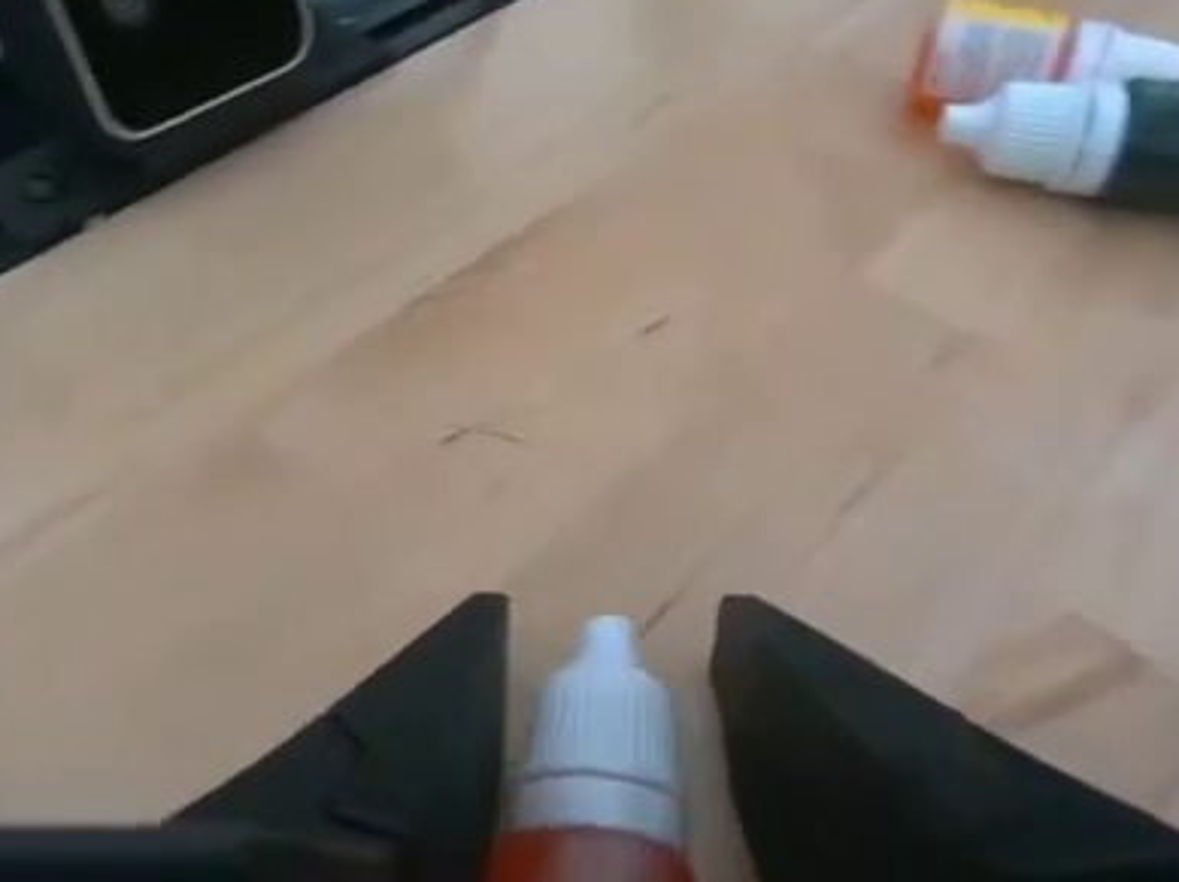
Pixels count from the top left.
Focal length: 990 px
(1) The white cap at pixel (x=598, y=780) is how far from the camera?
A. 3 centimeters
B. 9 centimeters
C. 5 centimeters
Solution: B
